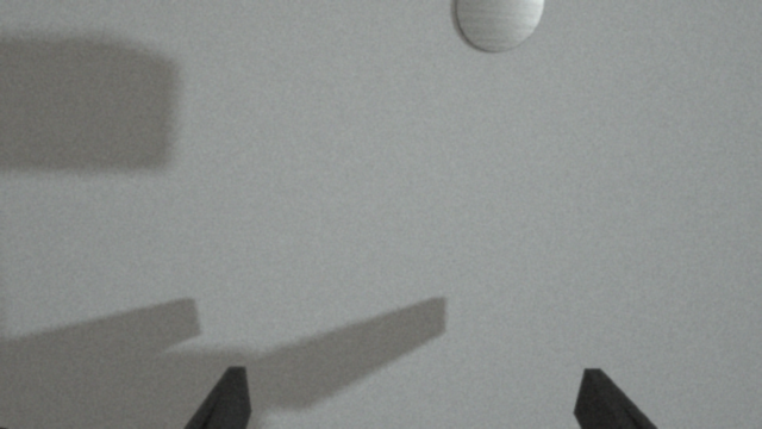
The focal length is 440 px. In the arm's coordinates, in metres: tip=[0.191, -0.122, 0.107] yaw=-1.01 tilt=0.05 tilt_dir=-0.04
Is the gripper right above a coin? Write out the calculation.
Coin: pixel (498, 22)
Spot straight below the gripper: (399, 291)
Gap right in the image ≈ 0.023 m
Gap up in the image ≈ 0.082 m
Image right, in the arm's axes = (cos(yaw), sin(yaw)) = (cos(-1.01), sin(-1.01)) = (0.532, -0.847)
Image up, in the arm's axes = (-sin(yaw), cos(yaw)) = (0.847, 0.532)
Move = gap right × image right + gap up × image up = 0.023 × (0.532, -0.847) + 0.082 × (0.847, 0.532) = (0.082, 0.024) m
Target = tip + move = (0.191, -0.122) + (0.082, 0.024) = (0.273, -0.098) m
Length of the move = √(0.082² + 0.024²) = 0.085 m
Lined up (within 0.02 m)? 0.085 ≥ 0.02, so no
